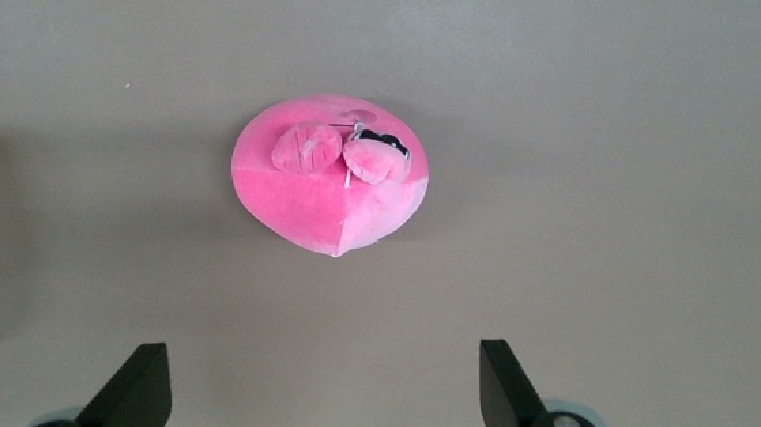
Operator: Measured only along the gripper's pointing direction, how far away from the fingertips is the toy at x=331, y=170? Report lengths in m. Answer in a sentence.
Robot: Along the gripper's pointing direction, the toy at x=331, y=170 lies ahead of the fingertips by 0.263m.
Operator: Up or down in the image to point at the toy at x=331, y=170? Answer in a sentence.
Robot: In the camera picture, the vertical way to aim at the toy at x=331, y=170 is up.
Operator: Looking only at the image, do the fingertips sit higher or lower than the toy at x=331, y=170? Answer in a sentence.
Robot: In the image, the fingertips appear lower than the toy at x=331, y=170.
